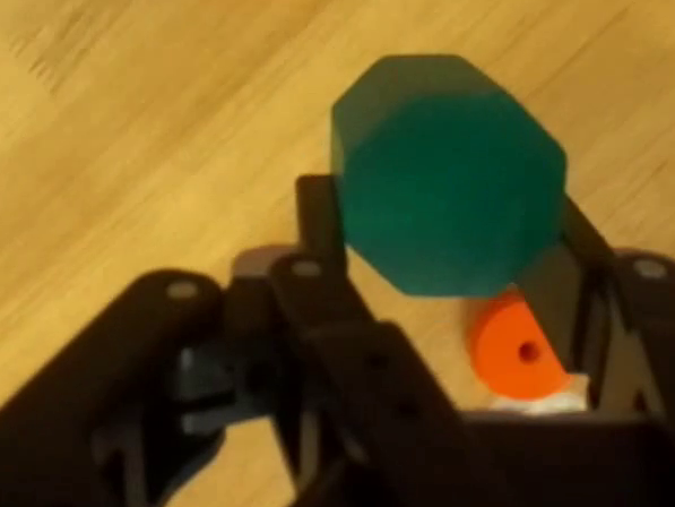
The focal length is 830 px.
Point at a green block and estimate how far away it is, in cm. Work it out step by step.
Pixel: (449, 165)
Edge pixels: (362, 255), (516, 101)
Apparent size = √((516 − 362)² + (255 − 101)²) = 218 px
True size ≈ 3.9 cm
Depth = focal length × true size ÷ apparent size = 830 × 3.9 ÷ 218 = 14.8 cm
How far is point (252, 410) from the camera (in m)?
0.121
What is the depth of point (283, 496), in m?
0.302
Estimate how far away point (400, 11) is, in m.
0.274
